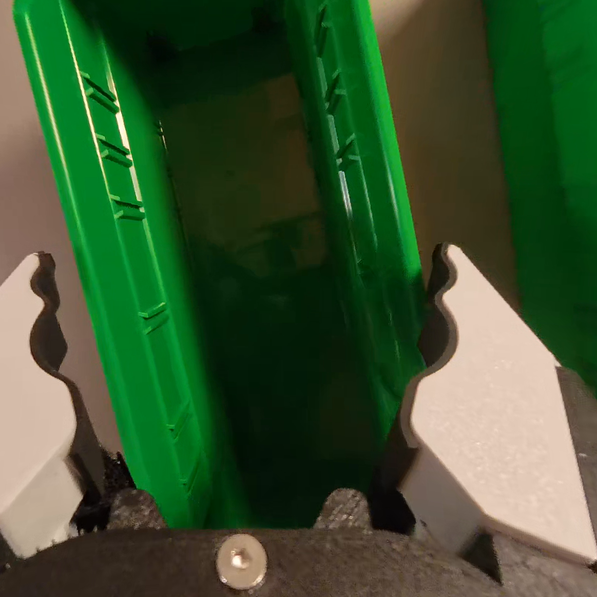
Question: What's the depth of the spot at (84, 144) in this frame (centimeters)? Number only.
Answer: 13.3

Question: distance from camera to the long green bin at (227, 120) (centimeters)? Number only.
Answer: 21.1

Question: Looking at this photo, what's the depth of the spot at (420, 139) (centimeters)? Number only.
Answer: 22.3

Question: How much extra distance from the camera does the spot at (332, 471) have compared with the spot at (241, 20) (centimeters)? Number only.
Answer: 4.7

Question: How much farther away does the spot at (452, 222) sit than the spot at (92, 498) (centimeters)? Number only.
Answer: 15.8

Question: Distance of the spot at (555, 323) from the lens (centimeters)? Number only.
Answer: 20.5

